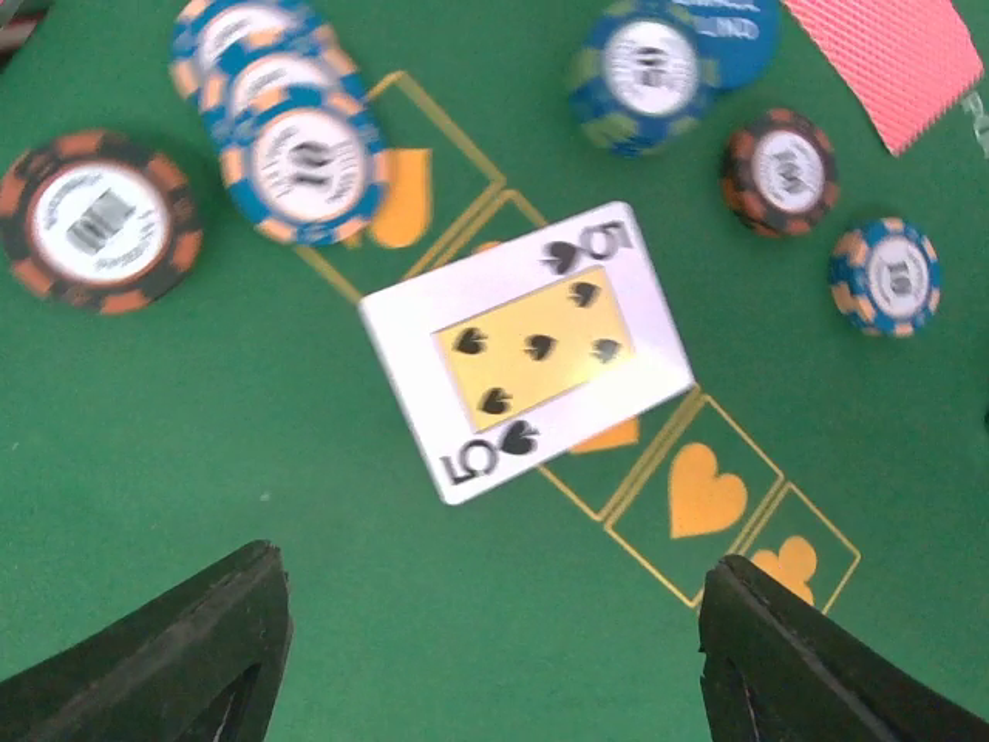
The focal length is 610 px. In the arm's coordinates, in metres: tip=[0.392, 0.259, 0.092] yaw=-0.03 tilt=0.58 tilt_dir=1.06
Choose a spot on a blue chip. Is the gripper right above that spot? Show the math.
Blue chip: pixel (303, 158)
Where the gripper would land: (424, 505)
Error right in the image ≈ -0.035 m
Error up in the image ≈ 0.090 m
Image right, in the arm's axes = (cos(yaw), sin(yaw)) = (cos(-0.03), sin(-0.03)) = (1.000, -0.030)
Image up, in the arm's axes = (-sin(yaw), cos(yaw)) = (0.030, 1.000)
Move = error right × image right + error up × image up = -0.035 × (1.000, -0.030) + 0.090 × (0.030, 1.000) = (-0.032, 0.091) m
Target = tip + move = (0.392, 0.259) + (-0.032, 0.091) = (0.360, 0.350) m
Length of the move = √((-0.032)² + 0.091²) = 0.096 m
Lined up (within 0.02 m)? 0.096 ≥ 0.02, so no
